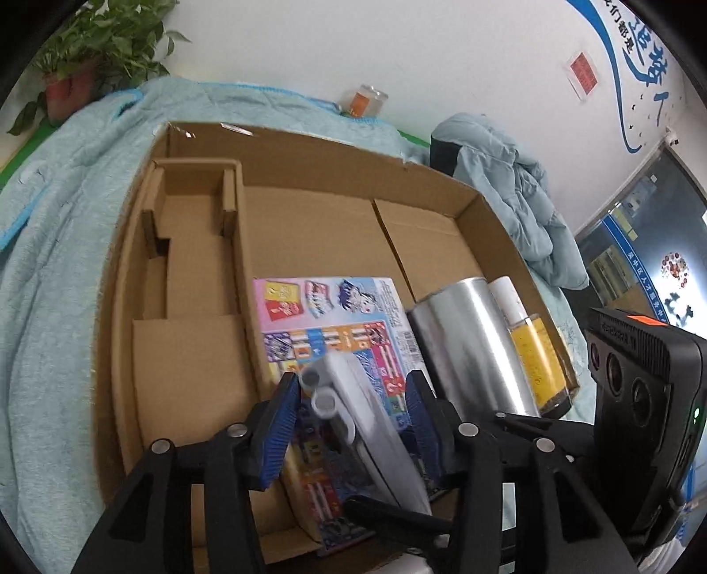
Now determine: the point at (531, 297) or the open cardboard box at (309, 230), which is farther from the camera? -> the point at (531, 297)
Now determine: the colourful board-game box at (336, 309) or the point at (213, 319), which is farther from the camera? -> the colourful board-game box at (336, 309)
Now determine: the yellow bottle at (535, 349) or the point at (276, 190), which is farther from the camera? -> the point at (276, 190)
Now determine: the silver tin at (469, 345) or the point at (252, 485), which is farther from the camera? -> the silver tin at (469, 345)
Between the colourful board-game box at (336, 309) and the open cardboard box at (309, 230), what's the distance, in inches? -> around 5.4 inches
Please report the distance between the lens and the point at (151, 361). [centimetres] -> around 12.9 centimetres
